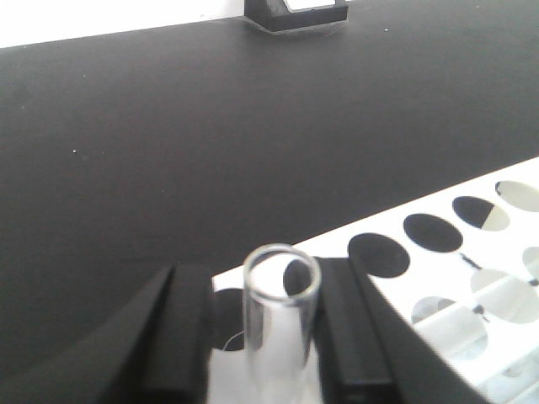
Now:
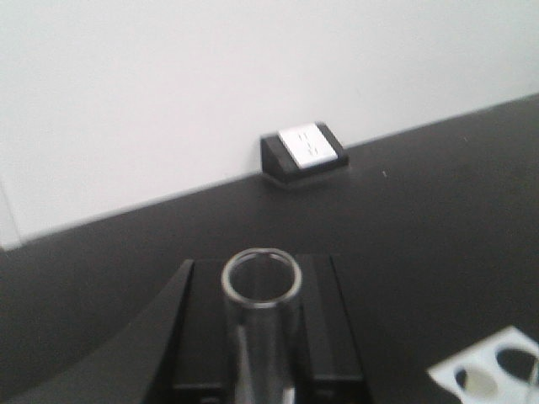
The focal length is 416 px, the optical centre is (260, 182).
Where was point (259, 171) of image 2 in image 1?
[241, 16]
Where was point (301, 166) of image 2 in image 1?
[291, 9]
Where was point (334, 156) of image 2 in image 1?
[331, 3]
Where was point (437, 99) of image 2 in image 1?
out of view
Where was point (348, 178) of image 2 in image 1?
[344, 31]
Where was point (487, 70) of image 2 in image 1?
out of view
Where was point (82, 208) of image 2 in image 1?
[24, 31]
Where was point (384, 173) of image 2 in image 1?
[386, 30]
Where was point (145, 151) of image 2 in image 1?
out of view
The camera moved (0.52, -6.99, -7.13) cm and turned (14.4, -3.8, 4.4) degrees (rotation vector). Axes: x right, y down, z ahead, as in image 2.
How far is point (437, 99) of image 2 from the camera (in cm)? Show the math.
Match in image 1: out of view, so can't triangulate
Depth by eye ≈ 99.1 cm
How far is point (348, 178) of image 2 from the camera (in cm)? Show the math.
Match in image 1: (344, 31)
Lens distortion: small
Corrected for the turn = (344, 31) rotated by (-14.4, 3.8, -4.4) degrees = (360, 134)
Parallax in y = 134 − 178 = -44 px
Pixels from centre = 134 − 182 = -48 px
Depth = (focal length × move down − pixels from centre × move ahead) / parallax = (416 × (-6.99) − (-48) × (-7.13)) / (-44) = (-2907.84 − 342.24) / (-44) = -3250.08 / (-44) = 73.9 cm
